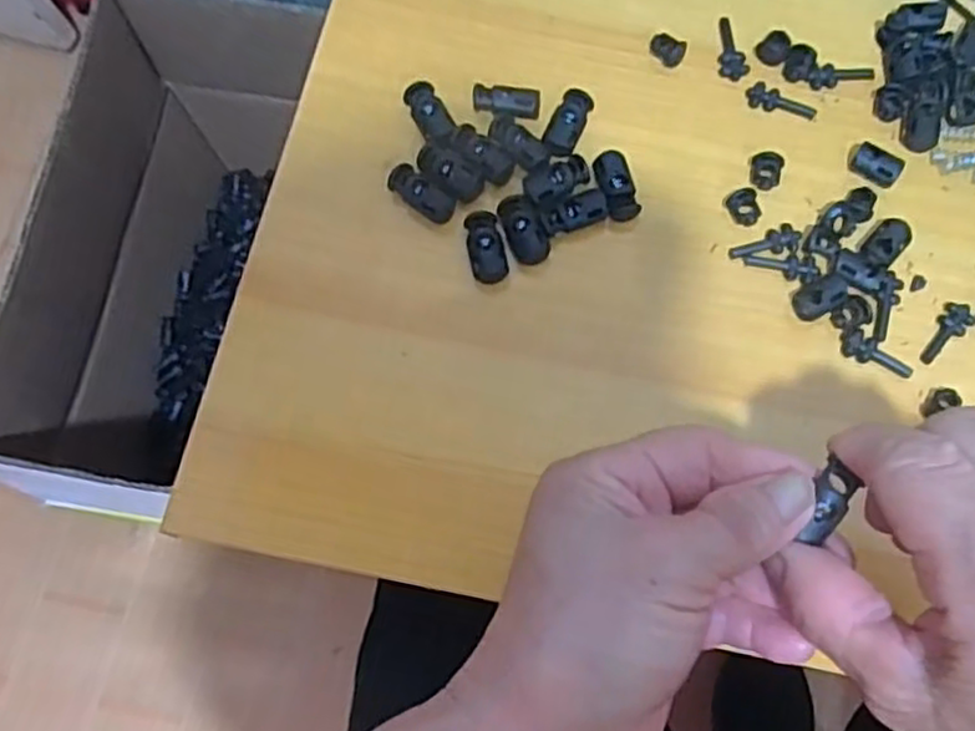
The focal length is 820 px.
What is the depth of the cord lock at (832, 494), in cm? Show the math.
Endpoints: (843, 462), (799, 543)
Real span ≈ 2.7 cm
Apparent span = √((843 - 799)² + (543 - 462)²) = 92 px
Depth = focal length × real span / apparent span = 820 × 2.7 / 92 = 24.1 cm
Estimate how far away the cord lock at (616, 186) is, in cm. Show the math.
Endpoints: (604, 151), (628, 221)
Real span ≈ 3.0 cm
Apparent span = √((628 - 604)² + (221 - 151)²) = 74 px
Depth = focal length × real span / apparent span = 820 × 3.0 / 74 = 33.2 cm
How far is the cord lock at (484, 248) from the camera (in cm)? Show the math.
Endpoints: (478, 210), (493, 285)
Real span ≈ 3.0 cm
Apparent span = √((493 - 478)² + (285 - 210)²) = 76 px
Depth = focal length × real span / apparent span = 820 × 3.0 / 76 = 32.4 cm
